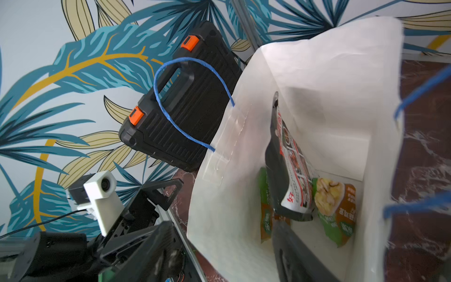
If I'm looking through this camera, how far away is the black case at (195, 101)? 46cm.
How far must I translate sideways so my jaws align with the black case at (195, 101)? Left: 8cm.
